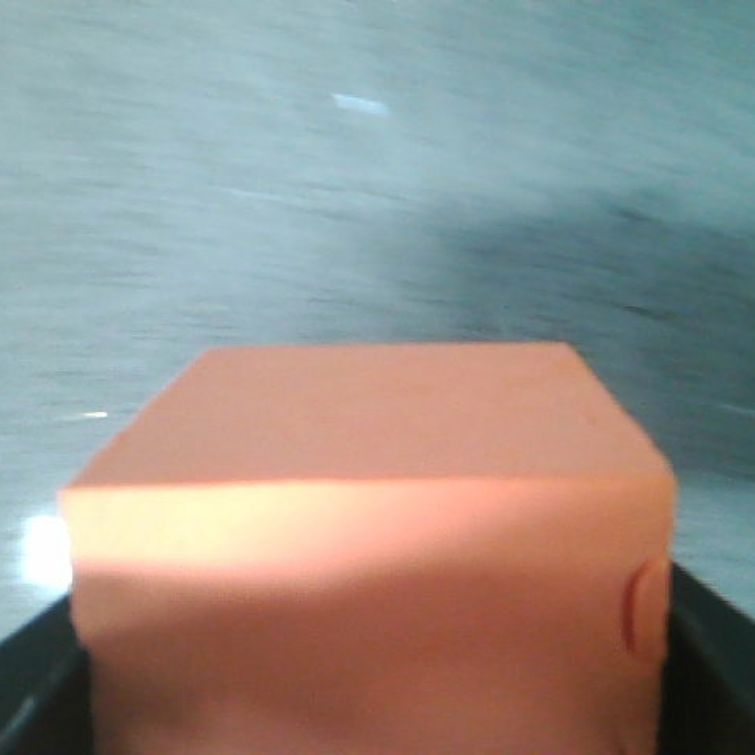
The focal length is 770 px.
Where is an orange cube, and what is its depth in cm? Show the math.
Location: (346, 549)
Edge pixels: (73, 548), (667, 548)
Span in the image = 667 - 73 = 594 px
Physical span: about 5.7 cm
Depth = focal length * physical span / span in the image = 770 * 5.7 / 594 = 7.4 cm
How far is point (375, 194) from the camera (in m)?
0.208
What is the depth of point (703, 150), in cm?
20.0
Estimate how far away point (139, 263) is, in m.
0.215
